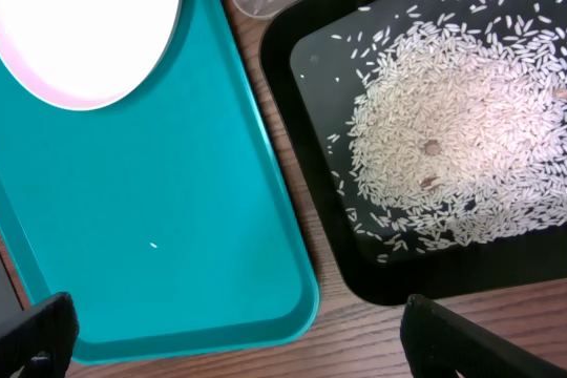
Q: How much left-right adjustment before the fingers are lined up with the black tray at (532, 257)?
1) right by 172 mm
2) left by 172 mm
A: 1
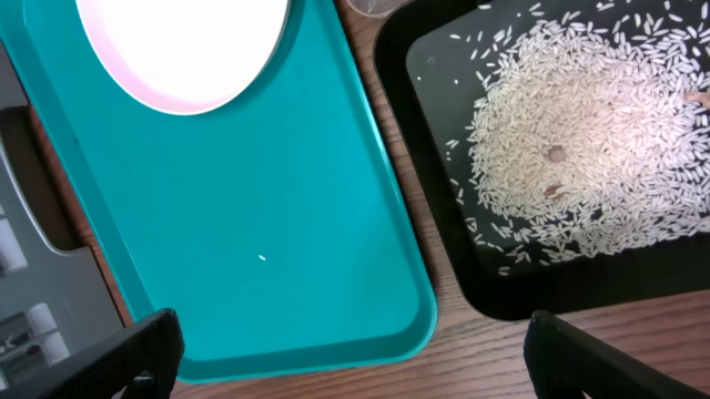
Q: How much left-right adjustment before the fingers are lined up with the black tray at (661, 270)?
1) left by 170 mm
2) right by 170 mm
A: 2
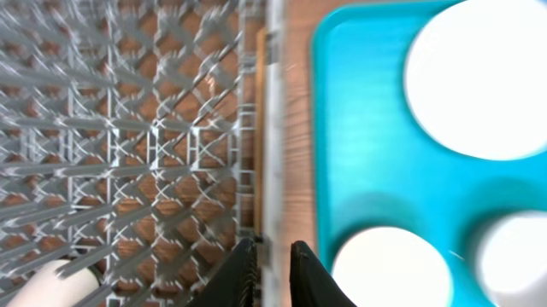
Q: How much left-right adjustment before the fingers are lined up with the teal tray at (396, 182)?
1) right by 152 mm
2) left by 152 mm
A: 1
